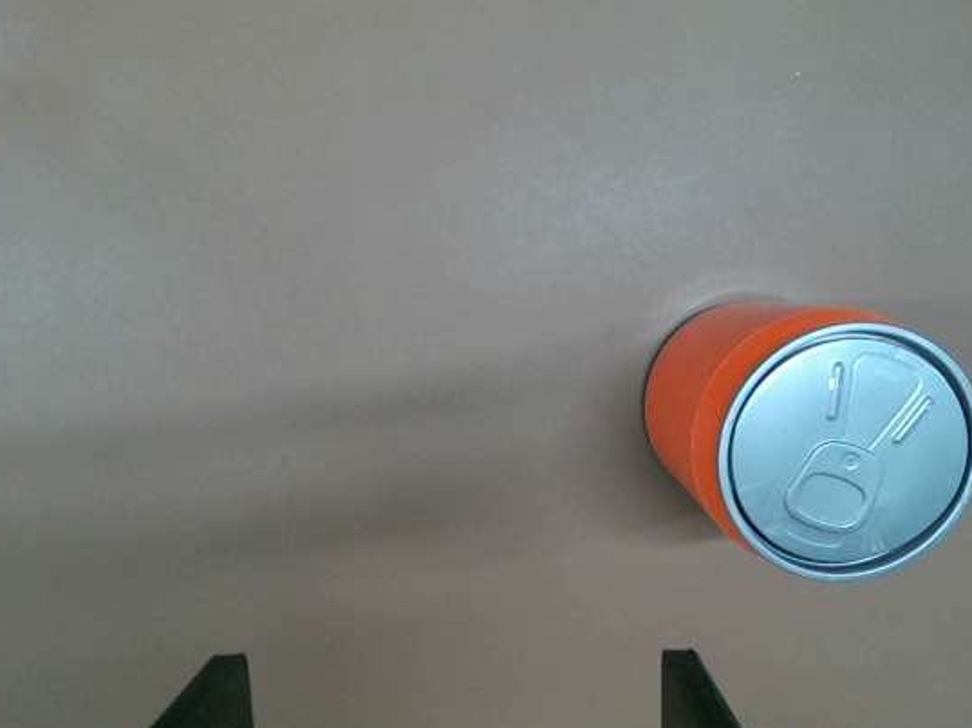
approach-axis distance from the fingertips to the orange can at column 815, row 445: 26.8cm
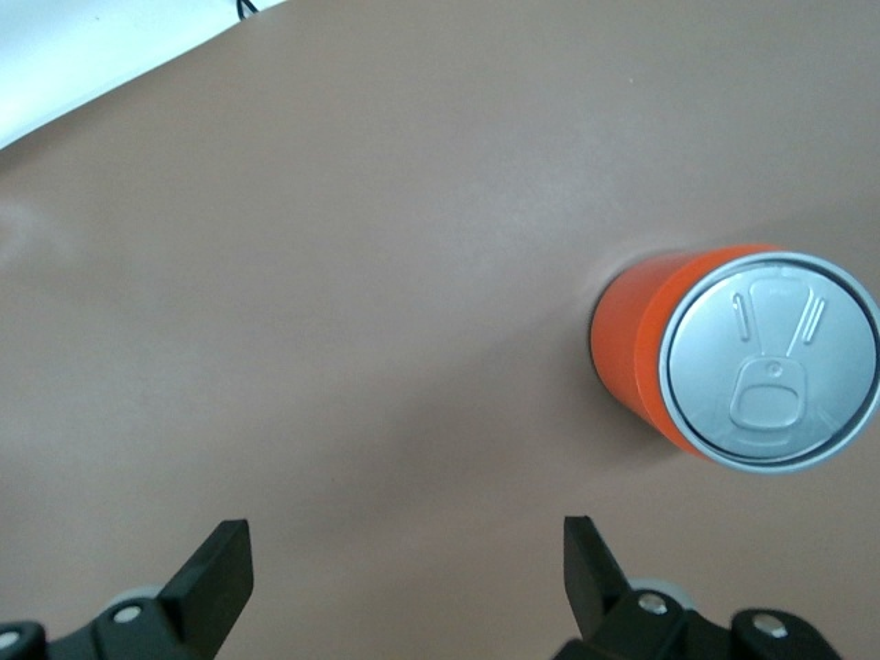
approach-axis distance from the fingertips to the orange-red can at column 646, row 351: 25.3cm
